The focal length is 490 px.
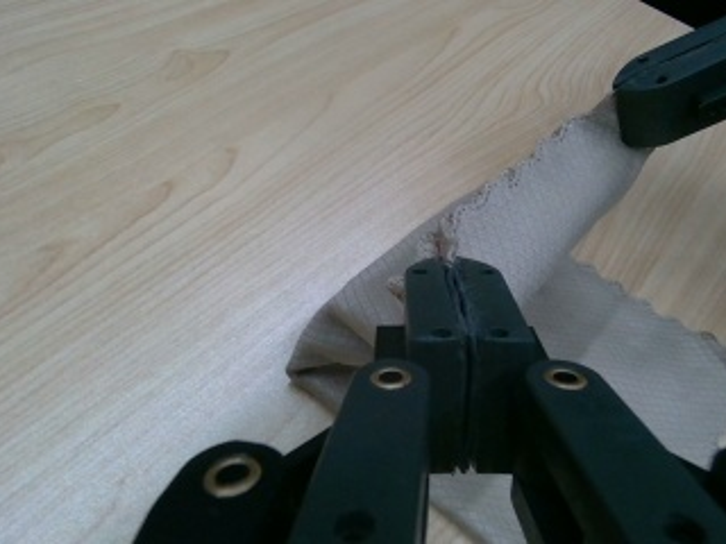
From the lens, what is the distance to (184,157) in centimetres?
22.9

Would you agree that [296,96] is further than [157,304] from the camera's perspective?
Yes

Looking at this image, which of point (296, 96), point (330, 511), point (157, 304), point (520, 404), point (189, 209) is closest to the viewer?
point (330, 511)

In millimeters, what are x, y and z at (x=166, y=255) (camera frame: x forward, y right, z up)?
(199, -76, 7)

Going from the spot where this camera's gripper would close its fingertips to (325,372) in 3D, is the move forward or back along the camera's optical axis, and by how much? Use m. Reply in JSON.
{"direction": "forward", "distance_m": 0.063}

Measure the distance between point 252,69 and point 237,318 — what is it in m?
0.152

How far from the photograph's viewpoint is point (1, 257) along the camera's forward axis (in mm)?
192

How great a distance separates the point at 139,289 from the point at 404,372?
0.488 ft

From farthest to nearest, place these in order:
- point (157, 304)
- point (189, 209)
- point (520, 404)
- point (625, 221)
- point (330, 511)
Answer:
point (625, 221)
point (189, 209)
point (157, 304)
point (520, 404)
point (330, 511)

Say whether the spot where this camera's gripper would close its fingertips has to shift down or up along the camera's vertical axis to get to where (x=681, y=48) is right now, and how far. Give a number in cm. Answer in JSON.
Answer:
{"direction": "up", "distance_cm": 6.8}

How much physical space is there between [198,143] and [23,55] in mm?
107

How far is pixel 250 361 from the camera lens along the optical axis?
0.177 metres

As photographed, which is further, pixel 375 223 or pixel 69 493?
pixel 375 223

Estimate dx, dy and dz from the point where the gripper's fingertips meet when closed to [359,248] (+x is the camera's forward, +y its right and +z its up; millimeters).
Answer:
(99, -19, 12)

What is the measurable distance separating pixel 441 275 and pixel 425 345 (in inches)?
0.89

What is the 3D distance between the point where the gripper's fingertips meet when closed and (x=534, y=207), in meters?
0.035

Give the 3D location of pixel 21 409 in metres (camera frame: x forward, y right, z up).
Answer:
(0.162, -0.107, -0.043)

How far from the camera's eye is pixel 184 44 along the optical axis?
0.276m

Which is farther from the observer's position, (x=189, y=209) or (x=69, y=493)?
(x=189, y=209)

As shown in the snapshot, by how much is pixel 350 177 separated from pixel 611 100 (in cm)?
11.7

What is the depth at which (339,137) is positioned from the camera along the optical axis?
0.808 ft

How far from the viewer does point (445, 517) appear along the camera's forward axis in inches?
6.02

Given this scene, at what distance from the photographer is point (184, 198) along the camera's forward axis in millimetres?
216

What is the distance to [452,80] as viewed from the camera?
283 millimetres

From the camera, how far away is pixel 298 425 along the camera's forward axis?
16.6 centimetres

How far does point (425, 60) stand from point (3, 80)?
21.5 centimetres

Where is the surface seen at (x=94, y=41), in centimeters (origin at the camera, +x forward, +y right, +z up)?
(26.9, -14.1, 12.1)
